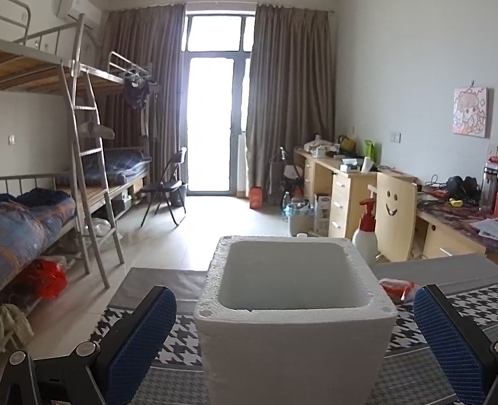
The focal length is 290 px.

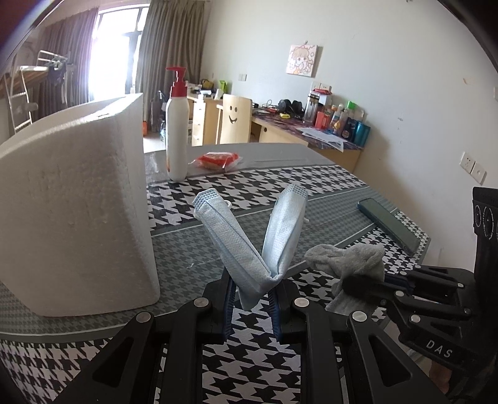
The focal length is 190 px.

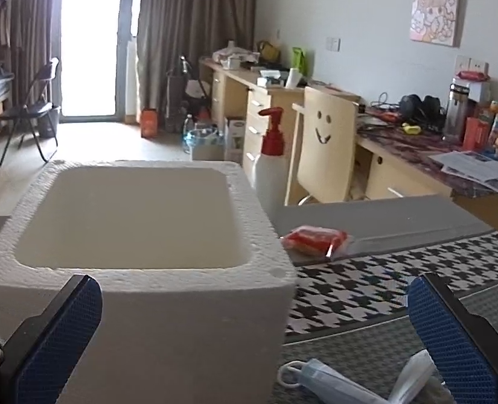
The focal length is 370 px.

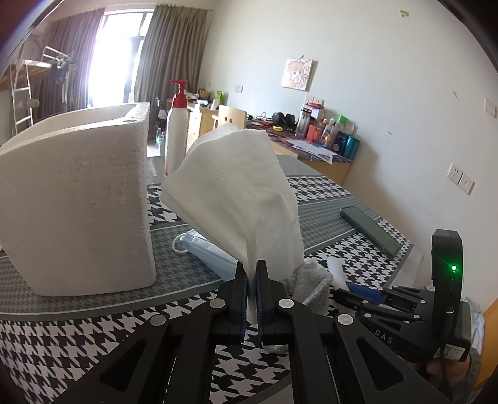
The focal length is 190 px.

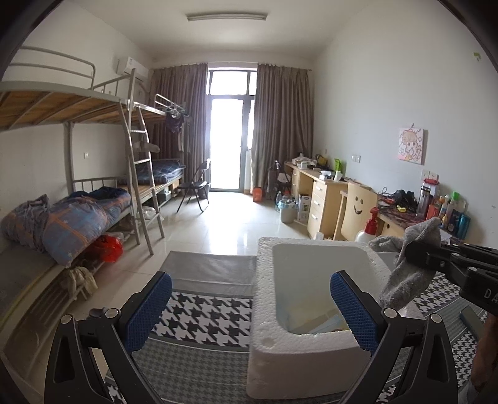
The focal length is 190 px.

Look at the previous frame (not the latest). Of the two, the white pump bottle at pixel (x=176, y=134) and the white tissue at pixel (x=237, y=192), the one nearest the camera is the white tissue.
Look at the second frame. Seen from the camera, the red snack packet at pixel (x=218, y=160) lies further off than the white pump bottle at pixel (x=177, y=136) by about 9 cm.
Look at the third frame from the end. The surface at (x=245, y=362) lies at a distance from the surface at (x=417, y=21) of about 175 cm.
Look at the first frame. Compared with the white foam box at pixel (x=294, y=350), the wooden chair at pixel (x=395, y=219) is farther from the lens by 100 cm.
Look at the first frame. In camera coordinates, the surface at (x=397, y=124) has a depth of 211 cm.
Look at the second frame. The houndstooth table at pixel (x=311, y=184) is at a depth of 39 cm.
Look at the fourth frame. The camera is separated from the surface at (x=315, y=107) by 113 cm.
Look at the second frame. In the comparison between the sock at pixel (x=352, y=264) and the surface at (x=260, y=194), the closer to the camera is the sock at pixel (x=352, y=264).
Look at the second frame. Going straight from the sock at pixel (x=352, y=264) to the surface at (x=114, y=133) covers 18 cm.
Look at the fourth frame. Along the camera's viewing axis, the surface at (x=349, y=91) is 95 cm out.
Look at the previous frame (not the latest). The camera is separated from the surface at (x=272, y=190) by 12 cm.
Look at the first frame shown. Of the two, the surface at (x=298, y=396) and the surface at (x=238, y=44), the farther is the surface at (x=238, y=44).
